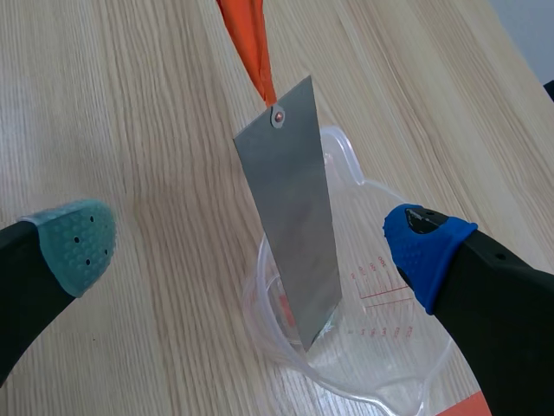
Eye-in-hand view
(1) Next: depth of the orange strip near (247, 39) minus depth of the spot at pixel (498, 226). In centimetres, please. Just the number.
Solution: -20.5
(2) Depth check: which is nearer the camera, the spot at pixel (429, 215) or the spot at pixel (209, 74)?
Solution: spot at pixel (429, 215)
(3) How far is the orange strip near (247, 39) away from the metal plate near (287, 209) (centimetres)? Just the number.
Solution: 6.6
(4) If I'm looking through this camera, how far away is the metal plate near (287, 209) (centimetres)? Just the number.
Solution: 13.7
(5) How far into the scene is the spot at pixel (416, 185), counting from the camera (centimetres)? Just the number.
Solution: 28.4
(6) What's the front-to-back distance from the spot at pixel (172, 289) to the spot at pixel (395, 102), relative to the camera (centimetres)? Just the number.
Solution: 11.7
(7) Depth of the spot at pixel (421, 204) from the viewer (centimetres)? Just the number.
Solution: 27.8
